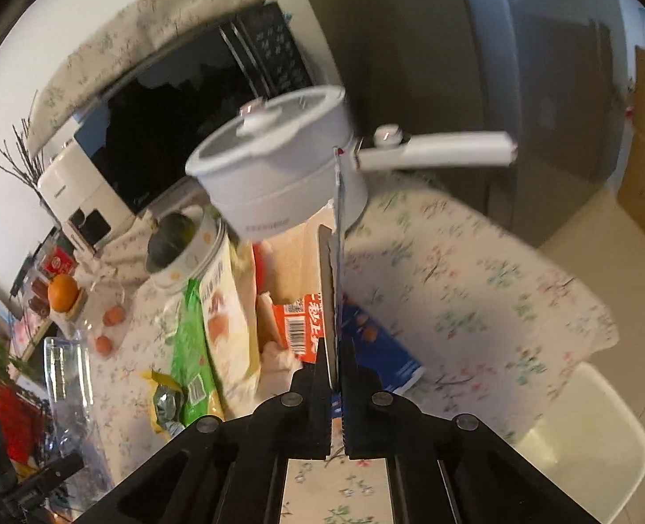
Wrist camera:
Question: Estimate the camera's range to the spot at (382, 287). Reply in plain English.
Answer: Roughly 30.4 cm.

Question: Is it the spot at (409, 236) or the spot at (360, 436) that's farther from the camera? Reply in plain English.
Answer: The spot at (409, 236) sits farther back.

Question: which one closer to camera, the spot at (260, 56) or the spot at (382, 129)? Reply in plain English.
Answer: The spot at (382, 129) is in front.

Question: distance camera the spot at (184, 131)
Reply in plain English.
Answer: I'd say 41.9 cm.

